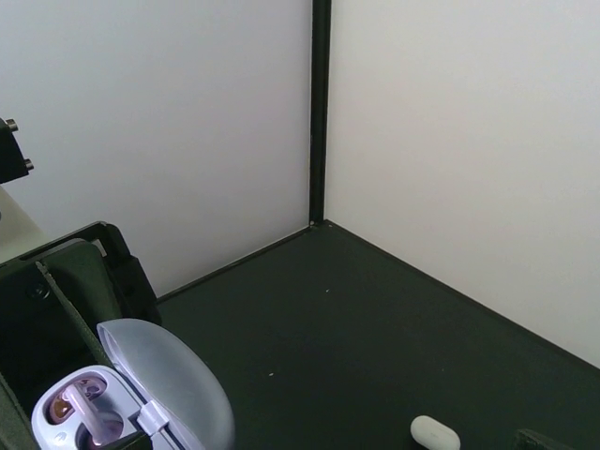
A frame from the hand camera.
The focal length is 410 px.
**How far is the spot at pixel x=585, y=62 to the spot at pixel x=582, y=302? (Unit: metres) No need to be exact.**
0.38 metres

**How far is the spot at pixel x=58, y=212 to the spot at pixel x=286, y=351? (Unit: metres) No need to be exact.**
0.44 metres

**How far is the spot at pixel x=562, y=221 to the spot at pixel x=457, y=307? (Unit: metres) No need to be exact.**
0.25 metres

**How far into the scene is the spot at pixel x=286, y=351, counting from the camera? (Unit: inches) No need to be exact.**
27 inches

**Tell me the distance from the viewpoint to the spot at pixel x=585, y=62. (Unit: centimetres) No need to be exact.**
54 centimetres

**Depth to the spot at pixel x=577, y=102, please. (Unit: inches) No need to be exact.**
22 inches

